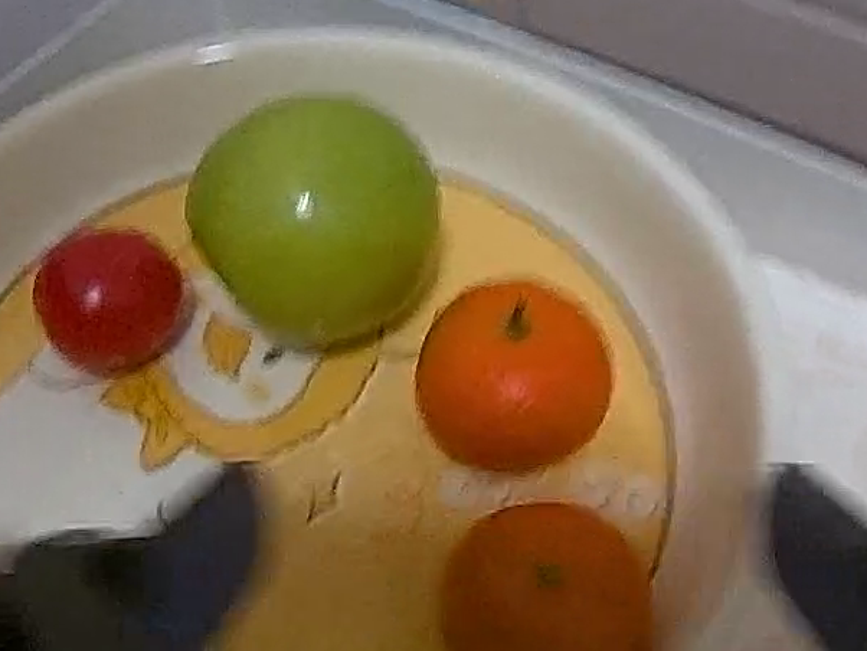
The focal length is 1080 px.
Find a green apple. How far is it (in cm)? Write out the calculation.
Pixel: (311, 205)
Opposite edges: (250, 114), (392, 317)
Size in pixels = sqrt((392 - 250)^2 + (317 - 114)^2) = 248 px
Physical size ≈ 5.1 cm
Distance from the camera = focal length * physical size / size in pixels = 1080 * 5.1 / 248 = 22.2 cm
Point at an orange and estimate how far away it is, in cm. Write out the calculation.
Pixel: (543, 588)
Opposite edges: (441, 606), (651, 606)
Size in pixels = 651 - 441 = 210 px
Physical size ≈ 3.6 cm
Distance from the camera = focal length * physical size / size in pixels = 1080 * 3.6 / 210 = 18.5 cm
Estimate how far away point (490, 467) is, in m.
0.21
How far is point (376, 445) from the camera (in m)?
0.22
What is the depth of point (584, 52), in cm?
148.0
